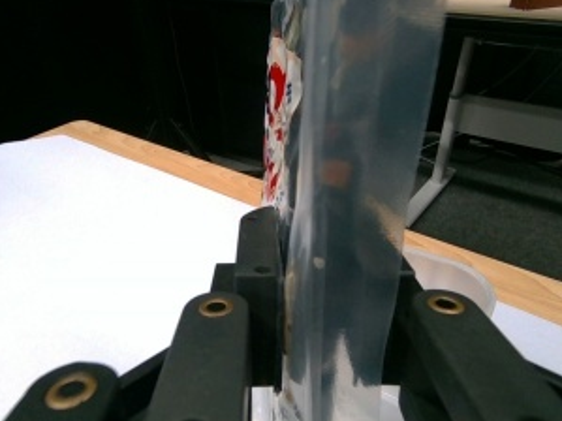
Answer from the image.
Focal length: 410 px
Operator: How far away does the surface at (262, 123) sit from the point where this was shot? Tell me briefly.
Robot: Approximately 171 cm.
Operator: How far off is the surface at (421, 196) from whoever took this picture? Answer in a sentence.
Robot: The depth is 162 cm.
Operator: Depth estimate for the surface at (87, 130), please. Answer in a sentence.
Robot: That's 68 cm.
Operator: At what distance from the camera does the surface at (153, 46) appear? Answer in a sentence.
Robot: It's 145 cm away.
Operator: i need the depth for the surface at (205, 145)
Answer in a sentence.
Robot: The depth is 179 cm.
